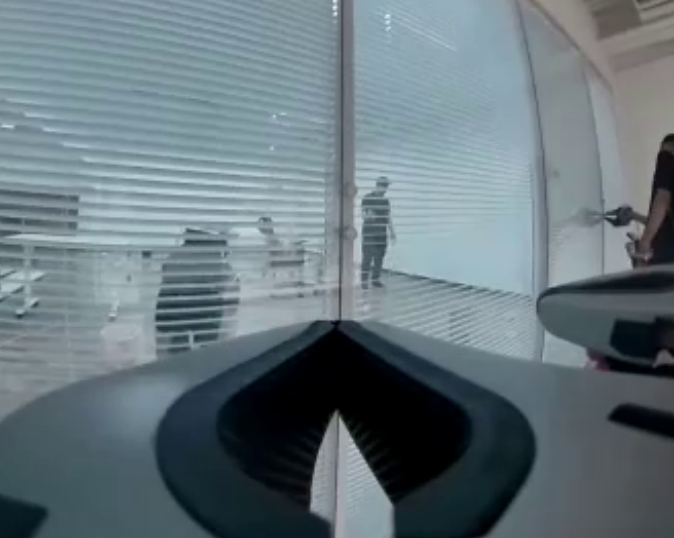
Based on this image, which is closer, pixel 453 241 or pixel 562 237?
pixel 453 241

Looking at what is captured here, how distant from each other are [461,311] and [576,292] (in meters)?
0.829

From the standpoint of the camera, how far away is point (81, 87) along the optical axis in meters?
0.357

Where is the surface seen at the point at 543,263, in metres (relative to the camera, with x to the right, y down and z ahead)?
(0.896, 0.018, 1.237)

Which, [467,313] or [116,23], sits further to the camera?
[467,313]

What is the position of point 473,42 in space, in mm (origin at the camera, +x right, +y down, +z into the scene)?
(509, -785, 858)

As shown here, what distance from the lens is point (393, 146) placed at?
28.26 inches

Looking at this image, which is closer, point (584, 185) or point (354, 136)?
point (354, 136)

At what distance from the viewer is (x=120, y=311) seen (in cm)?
46.7

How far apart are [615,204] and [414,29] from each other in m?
2.332

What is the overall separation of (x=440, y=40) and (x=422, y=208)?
1.831ft

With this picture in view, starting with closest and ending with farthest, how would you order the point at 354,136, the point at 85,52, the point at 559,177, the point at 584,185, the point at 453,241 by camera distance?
the point at 85,52
the point at 354,136
the point at 453,241
the point at 559,177
the point at 584,185

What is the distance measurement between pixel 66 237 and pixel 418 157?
0.787 metres

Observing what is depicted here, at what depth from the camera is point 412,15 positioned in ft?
2.283

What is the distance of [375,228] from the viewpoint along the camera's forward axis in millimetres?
720

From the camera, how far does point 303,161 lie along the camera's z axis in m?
0.599

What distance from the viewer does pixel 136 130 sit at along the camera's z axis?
425 mm

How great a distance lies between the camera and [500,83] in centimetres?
96.1

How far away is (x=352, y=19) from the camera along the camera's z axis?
1.944 feet

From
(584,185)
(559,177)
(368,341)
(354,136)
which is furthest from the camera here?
(584,185)

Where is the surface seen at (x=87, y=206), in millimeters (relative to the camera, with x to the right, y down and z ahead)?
(-398, -77, 410)

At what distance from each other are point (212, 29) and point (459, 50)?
0.807m
